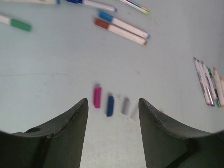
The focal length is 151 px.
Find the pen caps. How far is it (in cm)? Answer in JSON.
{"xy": [110, 105], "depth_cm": 30.5}
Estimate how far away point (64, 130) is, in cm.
7.9
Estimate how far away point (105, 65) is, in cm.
31.4
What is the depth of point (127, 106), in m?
0.325
